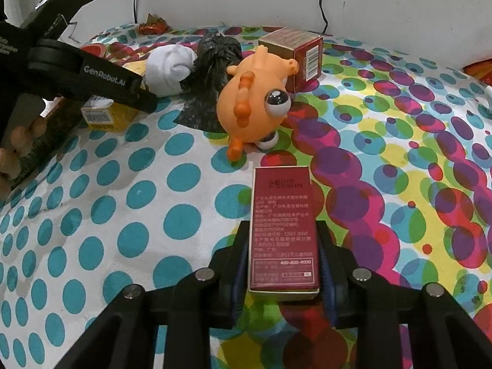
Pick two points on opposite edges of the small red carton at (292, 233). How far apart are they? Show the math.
Actual span ~ 2.7 cm
Edge pixels: (250, 233), (316, 233)
Apparent span = 316 - 250 = 66 px
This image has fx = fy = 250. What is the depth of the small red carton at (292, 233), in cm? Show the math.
Distance = focal length * actual span / apparent span = 250 * 2.7 / 66 = 10.2 cm
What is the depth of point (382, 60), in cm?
25.7
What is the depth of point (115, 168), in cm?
16.4
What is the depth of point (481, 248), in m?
0.11
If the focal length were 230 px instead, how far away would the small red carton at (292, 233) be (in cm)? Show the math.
Distance = focal length * actual span / apparent span = 230 * 2.7 / 66 = 9.4 cm
